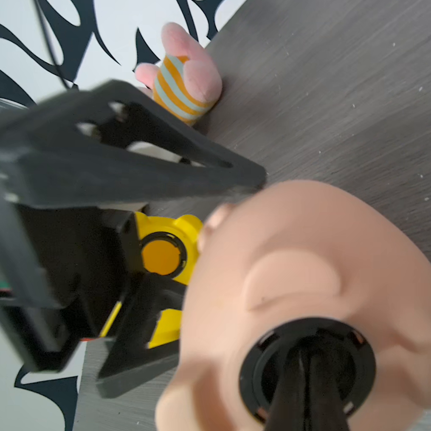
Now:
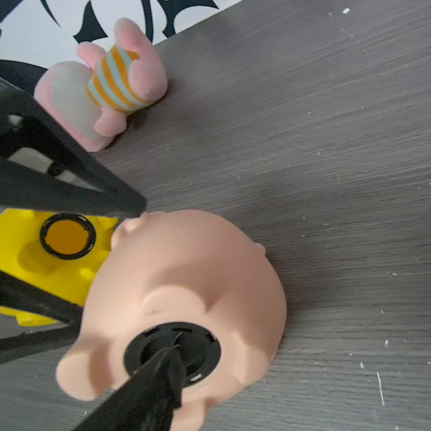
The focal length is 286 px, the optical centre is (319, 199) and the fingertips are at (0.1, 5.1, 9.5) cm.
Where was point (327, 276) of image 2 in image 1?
out of view
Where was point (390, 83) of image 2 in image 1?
out of view
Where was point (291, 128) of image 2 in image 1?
[375, 72]
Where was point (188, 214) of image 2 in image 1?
[280, 186]
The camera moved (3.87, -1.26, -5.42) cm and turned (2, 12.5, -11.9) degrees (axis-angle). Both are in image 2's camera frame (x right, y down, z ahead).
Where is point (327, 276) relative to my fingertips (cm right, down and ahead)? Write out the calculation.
In image 1: out of view, so can't triangulate
Depth: about 22.0 cm
Right of the camera: about 0.6 cm
Down from the camera: about 5.5 cm
Offset = (right, down, depth) - fingertips = (0.6, 5.5, 22.0) - (0.1, 5.1, 9.5) = (0.5, 0.4, 12.5) cm
Between the fingers? no
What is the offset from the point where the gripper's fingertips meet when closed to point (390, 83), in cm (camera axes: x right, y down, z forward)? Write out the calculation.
In image 1: out of view, so can't triangulate
Depth: about 25.8 cm
Right of the camera: about 6.4 cm
Down from the camera: about -9.8 cm
Offset = (right, down, depth) - fingertips = (6.4, -9.8, 25.8) - (0.1, 5.1, 9.5) = (6.3, -14.9, 16.3) cm
Between the fingers? no
